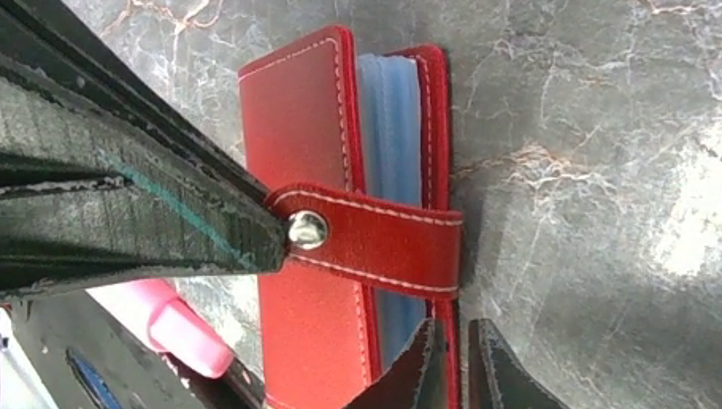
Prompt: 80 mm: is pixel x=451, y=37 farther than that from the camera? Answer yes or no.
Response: Yes

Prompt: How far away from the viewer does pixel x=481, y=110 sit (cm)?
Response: 16.6 cm

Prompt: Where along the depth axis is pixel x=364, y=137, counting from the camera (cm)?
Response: 16.6 cm

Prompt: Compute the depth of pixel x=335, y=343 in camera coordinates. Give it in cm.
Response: 18.1 cm

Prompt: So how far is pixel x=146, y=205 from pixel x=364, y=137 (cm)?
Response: 5.1 cm

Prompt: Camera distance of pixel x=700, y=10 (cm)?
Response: 12.1 cm

